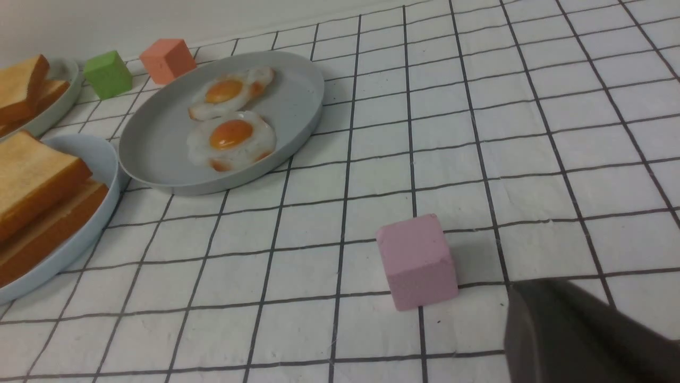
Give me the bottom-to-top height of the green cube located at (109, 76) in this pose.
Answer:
34mm
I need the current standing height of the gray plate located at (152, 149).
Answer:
18mm
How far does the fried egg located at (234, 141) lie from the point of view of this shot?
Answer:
405mm
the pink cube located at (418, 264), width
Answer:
34mm
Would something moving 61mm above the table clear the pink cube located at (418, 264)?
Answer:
yes
